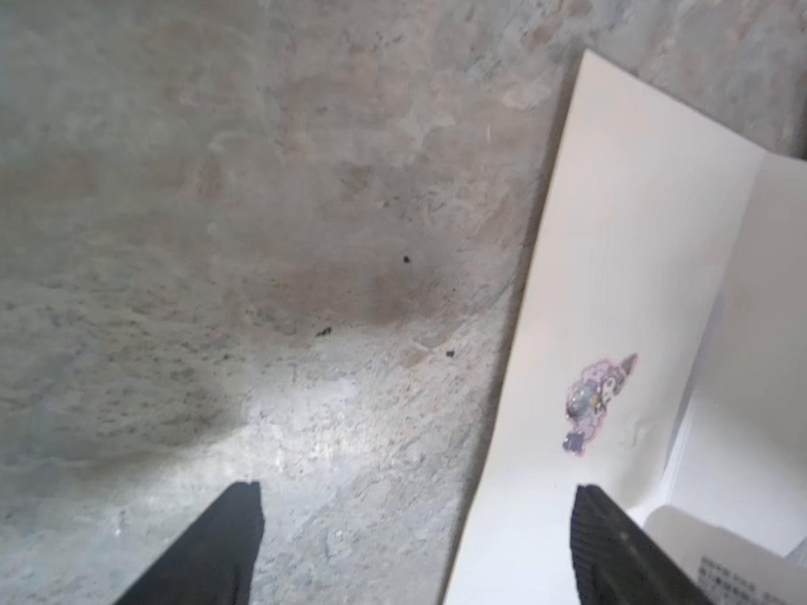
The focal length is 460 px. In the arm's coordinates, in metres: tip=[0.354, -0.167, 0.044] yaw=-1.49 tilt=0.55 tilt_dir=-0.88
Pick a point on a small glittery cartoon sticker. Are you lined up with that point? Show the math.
Small glittery cartoon sticker: pixel (597, 388)
Where the gripper would land: (355, 420)
Gap right in the picture ≈ 0.091 m
Gap up in the picture ≈ -0.010 m, ignoring height (the point only appears above the landing spot because of the viewpoint)
Picture right, in the arm's axes = (cos(yaw), sin(yaw)) = (cos(-1.49), sin(-1.49)) = (0.081, -0.997)
Picture up, in the arm's axes = (-sin(yaw), cos(yaw)) = (0.997, 0.081)
Move = gap right × picture right + gap up × picture up = 0.091 × (0.081, -0.997) + (-0.010) × (0.997, 0.081) = (-0.003, -0.092) m
Target = tip + move = (0.354, -0.167) + (-0.003, -0.092) = (0.351, -0.259) m
Distance to move = √((-0.003)² + (-0.092)²) = 0.092 m
Lined up (within 0.02 m)? 0.092 ≥ 0.02, so no
